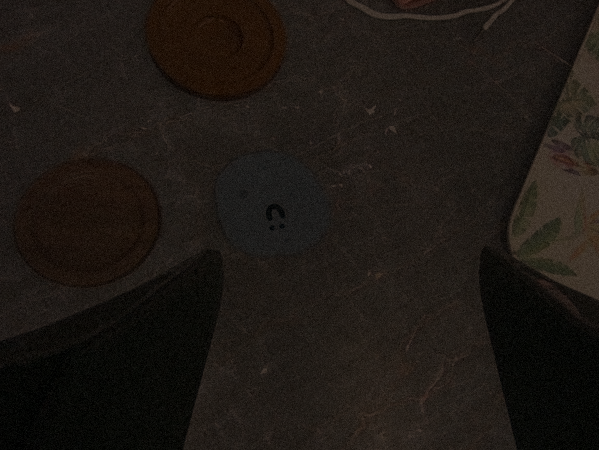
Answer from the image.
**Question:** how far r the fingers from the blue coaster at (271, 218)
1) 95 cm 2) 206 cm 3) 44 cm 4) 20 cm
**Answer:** 4

